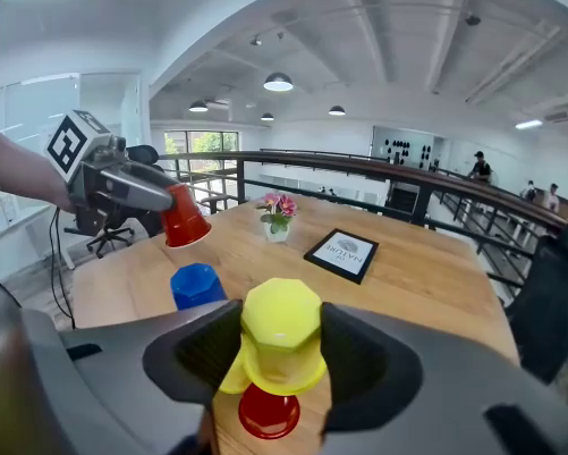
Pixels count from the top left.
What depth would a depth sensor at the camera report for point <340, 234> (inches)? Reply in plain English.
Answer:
Maybe 21.3 in.
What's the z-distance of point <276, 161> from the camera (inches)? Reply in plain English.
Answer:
I'd say 42.8 in.
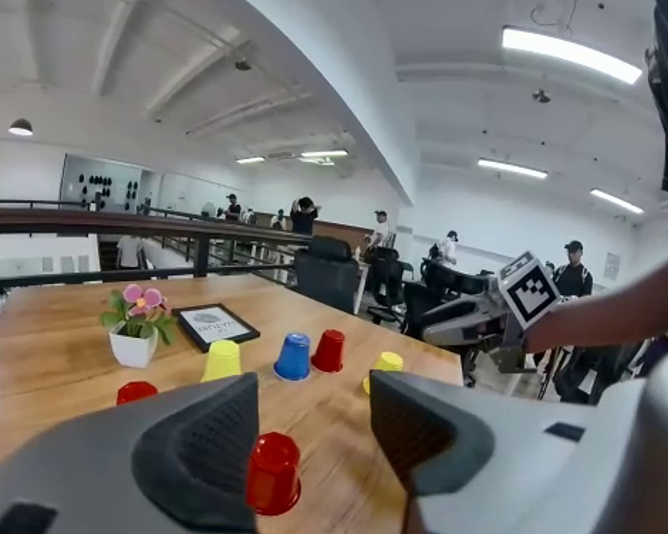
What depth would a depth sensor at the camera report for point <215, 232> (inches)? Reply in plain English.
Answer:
Maybe 36.1 in.
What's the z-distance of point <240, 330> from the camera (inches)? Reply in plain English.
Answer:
I'd say 19.1 in.
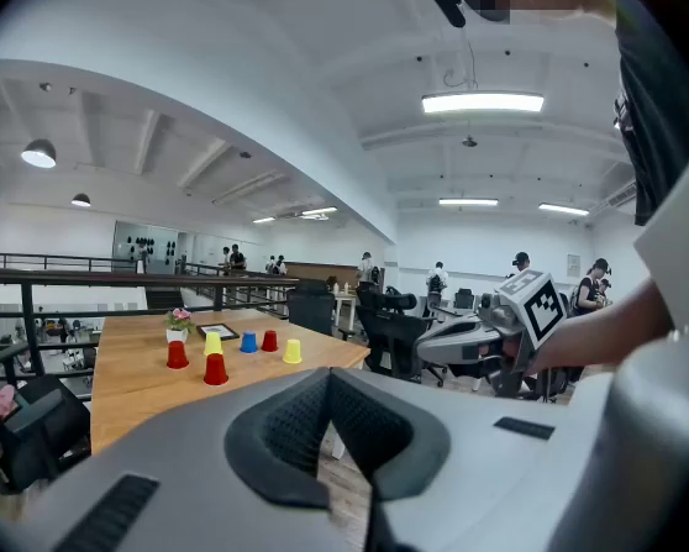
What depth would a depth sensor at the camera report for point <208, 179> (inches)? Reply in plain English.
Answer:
Maybe 156.5 in.
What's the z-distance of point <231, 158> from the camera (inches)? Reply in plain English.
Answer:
I'd say 129.0 in.
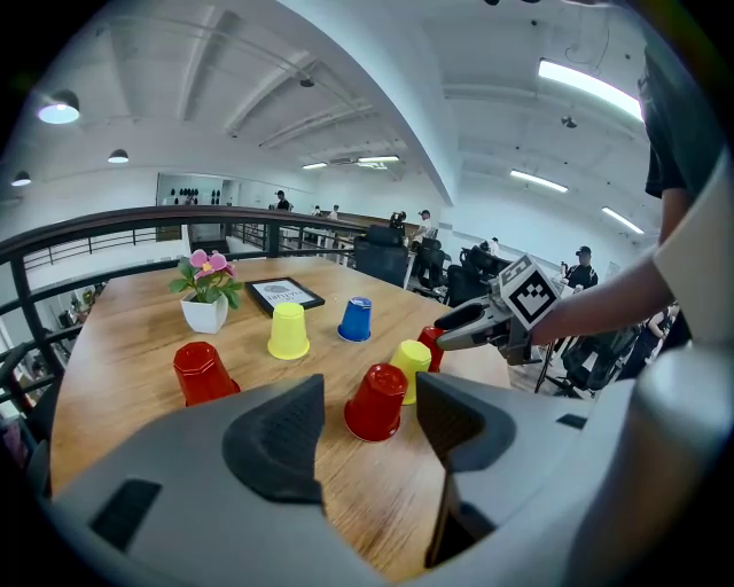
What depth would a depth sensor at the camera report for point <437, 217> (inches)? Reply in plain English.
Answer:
Maybe 166.5 in.
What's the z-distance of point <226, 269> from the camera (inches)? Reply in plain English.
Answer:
I'd say 9.6 in.
